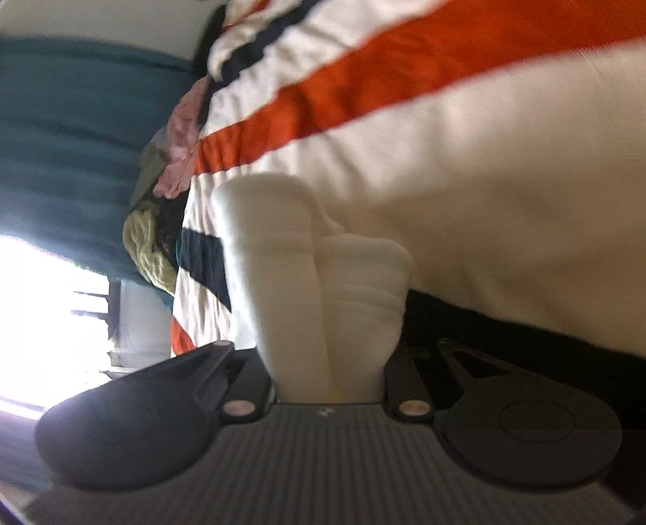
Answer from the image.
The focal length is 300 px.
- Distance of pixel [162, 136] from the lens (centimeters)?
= 134.0
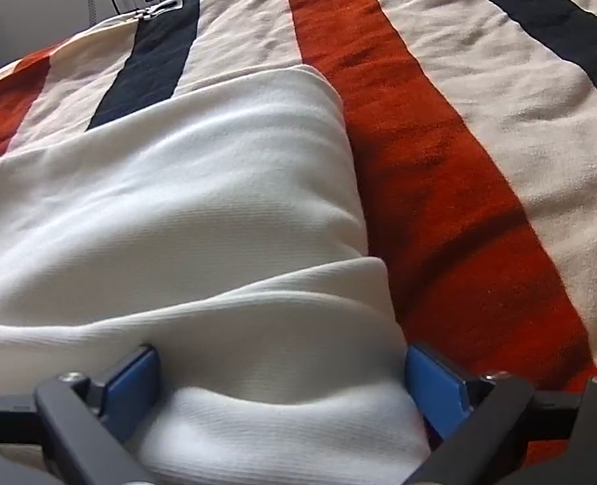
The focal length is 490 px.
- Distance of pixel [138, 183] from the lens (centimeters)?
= 23.1
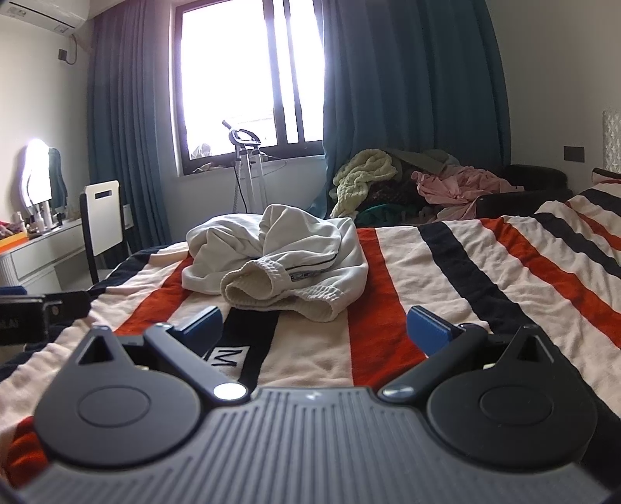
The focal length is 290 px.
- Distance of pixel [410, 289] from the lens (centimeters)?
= 50.1
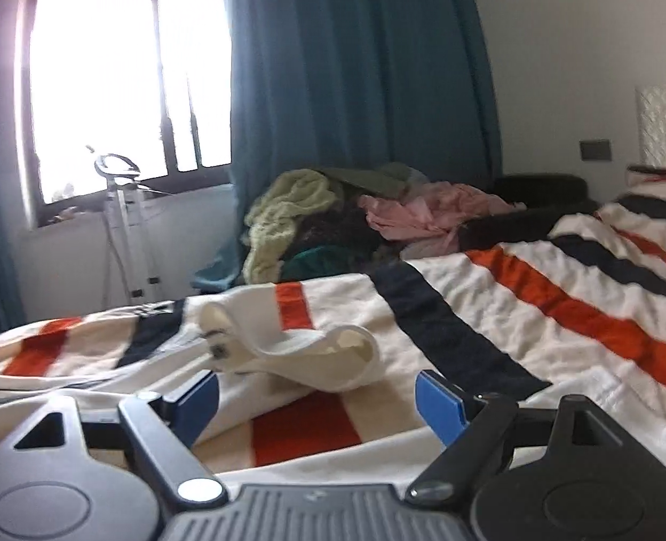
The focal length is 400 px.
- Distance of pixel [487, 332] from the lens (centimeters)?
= 48.9
